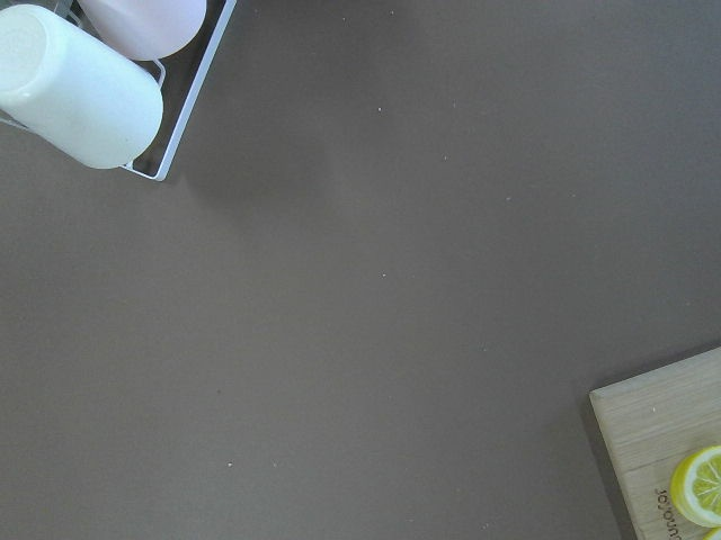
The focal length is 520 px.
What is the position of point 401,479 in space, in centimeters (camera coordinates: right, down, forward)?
(3.4, 17.2, 43.4)

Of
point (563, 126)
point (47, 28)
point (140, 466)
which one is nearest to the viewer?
point (47, 28)

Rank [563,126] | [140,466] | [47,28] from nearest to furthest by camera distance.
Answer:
1. [47,28]
2. [563,126]
3. [140,466]

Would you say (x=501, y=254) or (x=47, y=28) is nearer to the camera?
(x=47, y=28)

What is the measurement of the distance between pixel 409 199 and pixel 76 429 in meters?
0.343

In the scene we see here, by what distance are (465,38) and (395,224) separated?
0.520 feet

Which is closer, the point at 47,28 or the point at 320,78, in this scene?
the point at 47,28

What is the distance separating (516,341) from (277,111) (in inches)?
10.64

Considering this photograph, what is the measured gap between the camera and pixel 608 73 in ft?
1.360

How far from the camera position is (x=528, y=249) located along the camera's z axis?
423mm

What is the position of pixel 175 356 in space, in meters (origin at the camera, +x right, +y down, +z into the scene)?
(-0.156, 0.070, 0.440)

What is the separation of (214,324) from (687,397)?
0.382m

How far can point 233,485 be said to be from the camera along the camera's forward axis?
17.38 inches

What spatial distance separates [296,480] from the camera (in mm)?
439

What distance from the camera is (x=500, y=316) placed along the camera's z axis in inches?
16.76

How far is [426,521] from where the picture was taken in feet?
1.424

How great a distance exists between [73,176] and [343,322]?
0.845ft

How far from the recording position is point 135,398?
17.45 inches

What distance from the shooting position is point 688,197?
41.5 centimetres

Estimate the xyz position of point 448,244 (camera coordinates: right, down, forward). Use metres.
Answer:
(0.071, -0.023, 0.426)

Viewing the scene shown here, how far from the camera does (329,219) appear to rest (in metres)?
0.430

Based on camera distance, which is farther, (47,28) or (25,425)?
(25,425)

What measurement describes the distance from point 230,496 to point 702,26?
0.540m
